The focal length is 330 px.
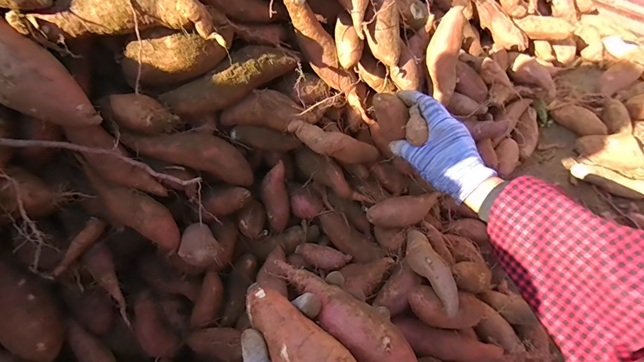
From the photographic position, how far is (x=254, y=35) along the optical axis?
41.9cm

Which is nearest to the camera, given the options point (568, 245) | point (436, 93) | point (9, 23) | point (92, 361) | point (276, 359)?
point (276, 359)

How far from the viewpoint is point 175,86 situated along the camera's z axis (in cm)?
42.8

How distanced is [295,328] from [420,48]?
0.456 metres

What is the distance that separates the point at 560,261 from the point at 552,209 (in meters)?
0.047

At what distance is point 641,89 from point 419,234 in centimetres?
56.0

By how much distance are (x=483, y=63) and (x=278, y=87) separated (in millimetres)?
334

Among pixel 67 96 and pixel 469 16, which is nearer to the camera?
pixel 67 96

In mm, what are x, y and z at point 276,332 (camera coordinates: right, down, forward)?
(-36, 121, 263)

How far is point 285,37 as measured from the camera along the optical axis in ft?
1.572

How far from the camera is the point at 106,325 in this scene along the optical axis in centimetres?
43.8

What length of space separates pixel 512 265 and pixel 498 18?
0.507 metres

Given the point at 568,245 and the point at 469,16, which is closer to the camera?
the point at 568,245

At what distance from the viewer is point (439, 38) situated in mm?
479

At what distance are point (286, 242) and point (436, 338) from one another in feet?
0.791

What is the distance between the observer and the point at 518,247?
314 mm

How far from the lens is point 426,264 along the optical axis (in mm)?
387

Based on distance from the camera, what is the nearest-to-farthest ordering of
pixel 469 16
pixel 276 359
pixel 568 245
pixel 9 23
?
1. pixel 276 359
2. pixel 568 245
3. pixel 9 23
4. pixel 469 16

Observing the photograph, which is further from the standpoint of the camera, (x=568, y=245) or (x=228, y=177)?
(x=228, y=177)

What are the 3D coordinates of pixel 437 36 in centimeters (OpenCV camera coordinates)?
(17.1, -21.4, 48.5)

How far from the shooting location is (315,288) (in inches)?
12.23

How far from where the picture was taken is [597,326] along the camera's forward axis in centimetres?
27.9

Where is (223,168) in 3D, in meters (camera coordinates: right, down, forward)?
(-0.133, -0.017, 0.442)
